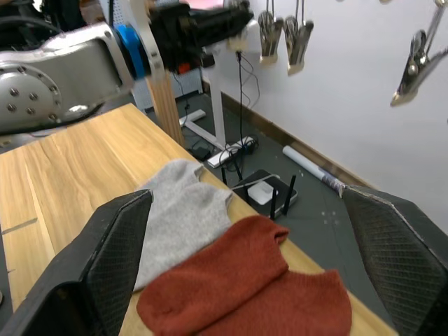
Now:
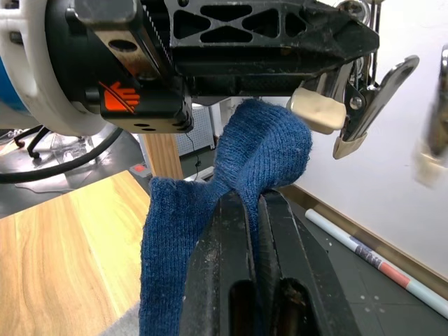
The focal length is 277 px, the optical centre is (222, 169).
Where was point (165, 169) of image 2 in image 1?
[162, 100]
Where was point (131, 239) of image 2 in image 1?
[142, 146]
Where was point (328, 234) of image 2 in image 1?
[301, 167]
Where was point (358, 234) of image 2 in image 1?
[325, 165]
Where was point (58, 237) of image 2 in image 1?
[88, 148]
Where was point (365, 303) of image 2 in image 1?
[324, 217]
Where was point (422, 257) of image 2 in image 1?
[372, 181]
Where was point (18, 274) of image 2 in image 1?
[67, 168]
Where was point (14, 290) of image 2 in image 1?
[68, 177]
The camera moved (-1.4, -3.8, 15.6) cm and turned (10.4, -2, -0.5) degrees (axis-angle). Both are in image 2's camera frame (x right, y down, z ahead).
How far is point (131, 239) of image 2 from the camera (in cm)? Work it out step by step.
Same point in image 1: (142, 146)
Lens distortion: small
Corrected for the turn = (142, 146) rotated by (-10.4, 2, 0.5) degrees = (152, 196)
Disparity in y = 196 - 239 = -43 px
Pixels from centre = 196 - 169 = 27 px
Depth = (focal length × move down - pixels from centre × move ahead) / disparity = (277 × (-3.8) - 27 × 15.6) / (-43) = (-1052.6 - 421.2) / (-43) = -1473.8 / (-43) = 34.3 cm
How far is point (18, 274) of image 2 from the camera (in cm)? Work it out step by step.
Same point in image 1: (67, 168)
Lens distortion: small
Corrected for the turn = (67, 168) rotated by (-10.4, 2, 0.5) degrees = (77, 217)
Disparity in x = 77 - 18 = 59 px
Pixels from centre = 77 - 222 = -145 px
Depth = (focal length × move right - pixels from centre × move ahead) / disparity = (277 × (-1.4) - (-145) × 15.6) / 59 = (-387.8 - (-2262)) / 59 = 1874.2 / 59 = 31.8 cm
